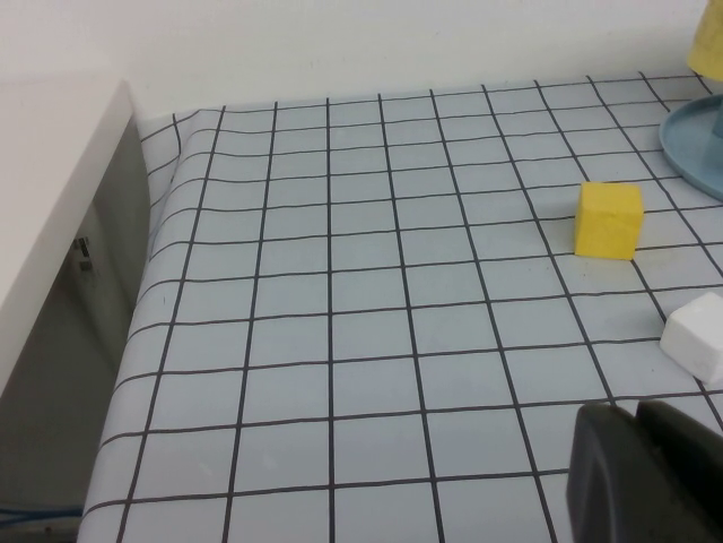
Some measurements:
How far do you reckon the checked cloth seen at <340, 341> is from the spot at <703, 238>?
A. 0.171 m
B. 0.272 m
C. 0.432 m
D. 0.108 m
B

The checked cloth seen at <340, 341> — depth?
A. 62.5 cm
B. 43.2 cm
B

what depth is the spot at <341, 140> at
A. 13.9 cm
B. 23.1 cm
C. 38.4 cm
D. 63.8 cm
D

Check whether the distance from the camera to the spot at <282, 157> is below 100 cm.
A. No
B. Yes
B

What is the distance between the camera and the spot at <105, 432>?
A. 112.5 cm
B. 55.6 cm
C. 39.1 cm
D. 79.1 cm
C

